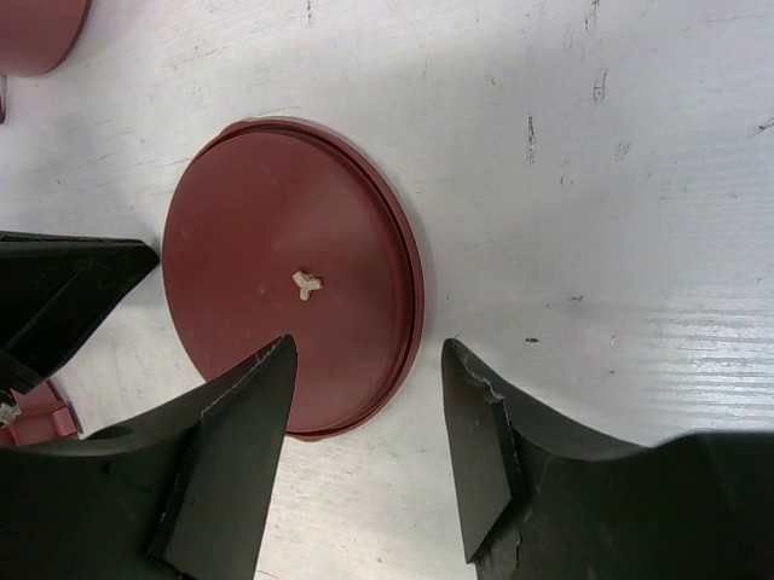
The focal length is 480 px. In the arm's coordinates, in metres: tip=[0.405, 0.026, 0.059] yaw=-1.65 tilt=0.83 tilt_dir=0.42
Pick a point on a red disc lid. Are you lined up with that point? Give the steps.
Red disc lid: at (288, 241)
Going straight down, the gripper lands at: (418, 324)
Error right in the picture ≈ -0.056 m
Error up in the picture ≈ 0.031 m
Picture right, in the arm's axes = (cos(yaw), sin(yaw)) = (cos(-1.65), sin(-1.65)) = (-0.079, -0.997)
Picture up, in the arm's axes = (-sin(yaw), cos(yaw)) = (0.997, -0.079)
Move = error right × picture right + error up × picture up = -0.056 × (-0.079, -0.997) + 0.031 × (0.997, -0.079) = (0.035, 0.053) m
Target = tip + move = (0.405, 0.026) + (0.035, 0.053) = (0.440, 0.079) m
Length of the move = √(0.035² + 0.053²) = 0.064 m
Lined up (within 0.02 m)? 0.064 ≥ 0.02, so no
